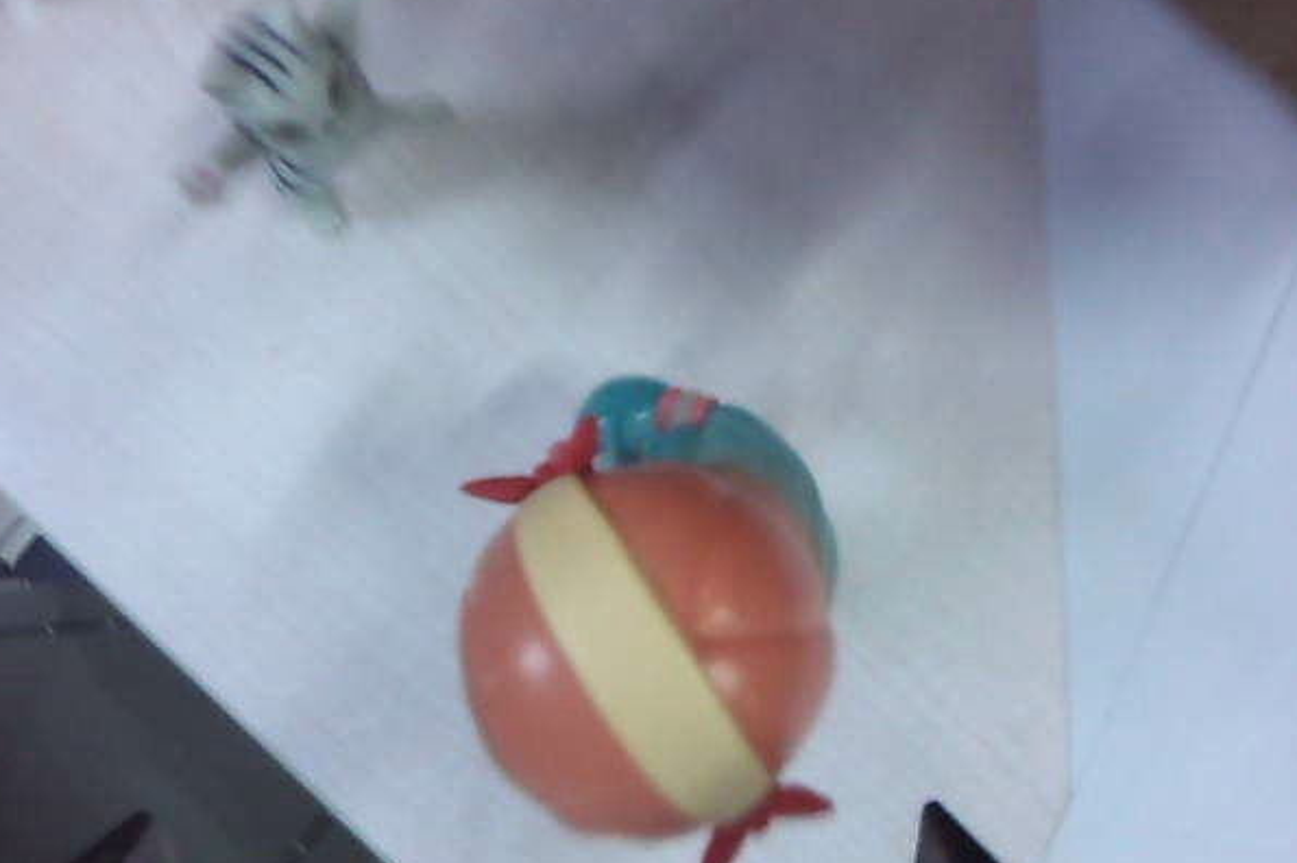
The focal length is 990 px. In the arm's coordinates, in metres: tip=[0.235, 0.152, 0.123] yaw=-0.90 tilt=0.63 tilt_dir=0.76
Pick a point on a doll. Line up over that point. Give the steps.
Doll: pixel (650, 646)
Spot straight below the gripper: (557, 802)
Error right in the image ≈ 0.009 m
Error up in the image ≈ 0.017 m
Image right, in the arm's axes = (cos(yaw), sin(yaw)) = (cos(-0.90), sin(-0.90)) = (0.622, -0.783)
Image up, in the arm's axes = (-sin(yaw), cos(yaw)) = (0.783, 0.622)
Move = error right × image right + error up × image up = 0.009 × (0.622, -0.783) + 0.017 × (0.783, 0.622) = (0.019, 0.004) m
New position = tip + move = (0.235, 0.152) + (0.019, 0.004) = (0.254, 0.156) m
Length of the move = √(0.019² + 0.004²) = 0.019 m
Already lined up (within 0.02 m)? 0.019 < 0.02, so yes
